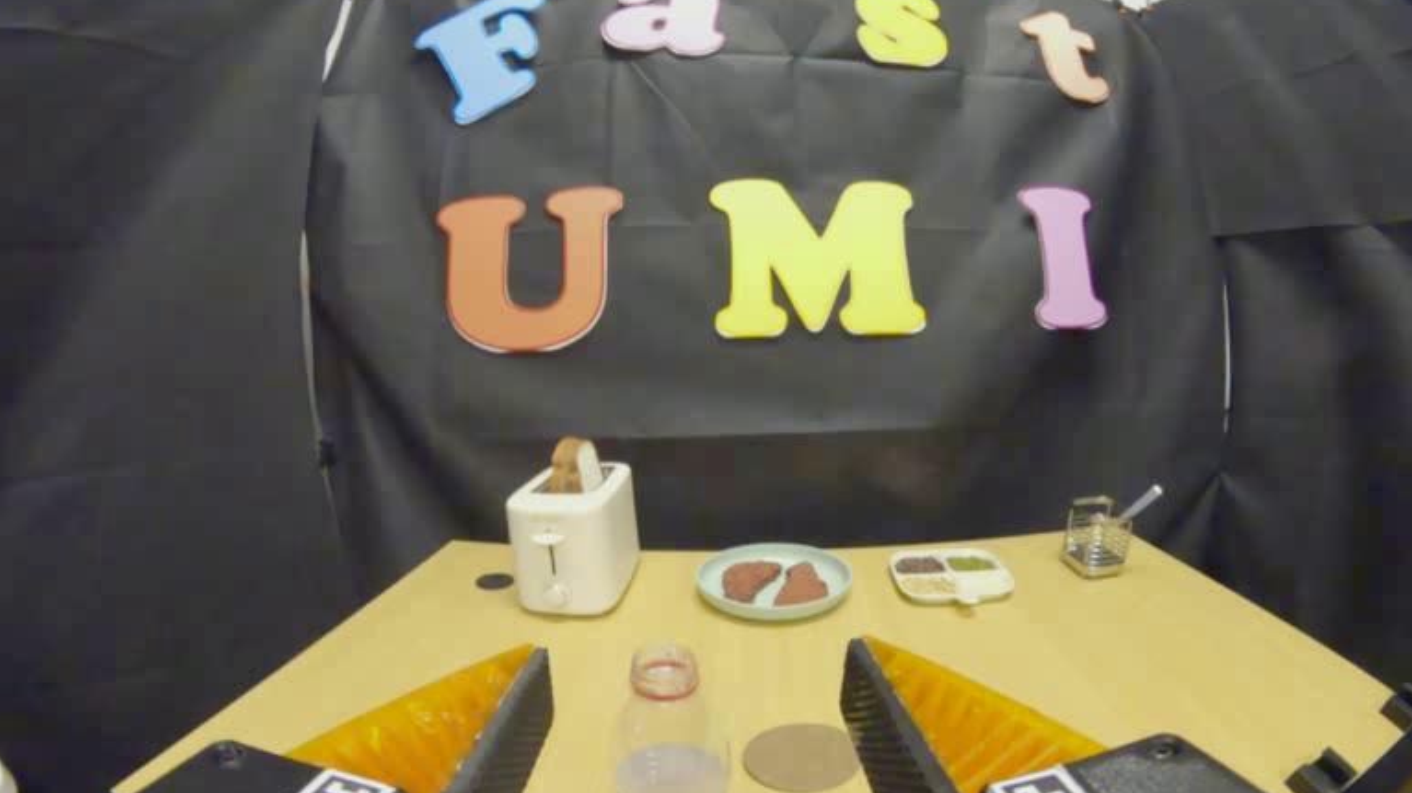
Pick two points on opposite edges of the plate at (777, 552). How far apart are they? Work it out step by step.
Real size ≈ 19.4 cm
Opposite edges: (696, 582), (849, 582)
Apparent size = 849 - 696 = 153 px
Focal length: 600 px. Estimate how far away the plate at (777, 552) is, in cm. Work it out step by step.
Depth = focal length * real size / apparent size = 600 * 19.4 / 153 = 76.1 cm
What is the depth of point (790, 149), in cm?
92.7
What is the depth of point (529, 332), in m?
0.938
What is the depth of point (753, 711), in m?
0.470
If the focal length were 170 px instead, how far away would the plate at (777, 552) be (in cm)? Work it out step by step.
Depth = focal length * real size / apparent size = 170 * 19.4 / 153 = 21.6 cm
